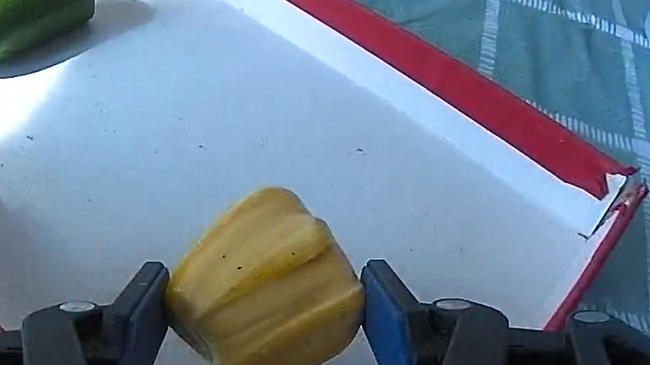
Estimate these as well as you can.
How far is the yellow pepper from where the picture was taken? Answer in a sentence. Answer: The z-distance from the camera to the yellow pepper is 12.5 centimeters.
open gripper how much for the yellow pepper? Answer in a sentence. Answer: The yellow pepper is approximately 3.7 centimeters in width.
